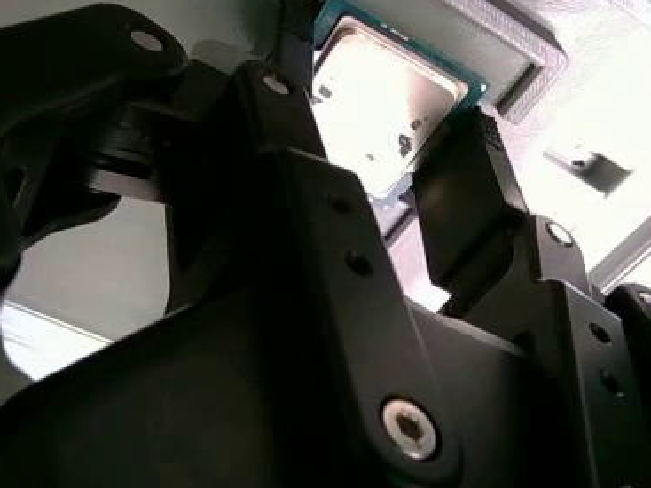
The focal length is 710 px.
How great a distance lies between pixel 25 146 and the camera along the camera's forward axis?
88 mm

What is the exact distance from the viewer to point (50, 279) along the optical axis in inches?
7.51

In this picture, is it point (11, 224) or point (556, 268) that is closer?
point (11, 224)

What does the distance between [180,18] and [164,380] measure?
98 mm

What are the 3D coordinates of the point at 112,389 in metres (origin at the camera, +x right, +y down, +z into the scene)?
(-0.020, 0.014, 0.067)

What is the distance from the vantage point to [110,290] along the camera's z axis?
19.3 centimetres

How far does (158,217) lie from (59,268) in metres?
0.034

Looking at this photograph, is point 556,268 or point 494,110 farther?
point 494,110

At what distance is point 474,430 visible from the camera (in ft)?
0.272

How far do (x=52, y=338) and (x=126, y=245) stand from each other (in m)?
0.054

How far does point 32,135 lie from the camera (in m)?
0.088

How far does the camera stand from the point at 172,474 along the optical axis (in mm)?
63

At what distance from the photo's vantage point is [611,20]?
0.150 m

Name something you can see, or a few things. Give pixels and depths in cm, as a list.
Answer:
- cpu [384, 94]: 14.1 cm

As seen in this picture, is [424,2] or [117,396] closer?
[117,396]

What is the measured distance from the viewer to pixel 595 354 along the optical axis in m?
0.097

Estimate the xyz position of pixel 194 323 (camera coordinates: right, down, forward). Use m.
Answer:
(-0.015, 0.009, 0.079)

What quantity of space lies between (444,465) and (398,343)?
0.59 inches
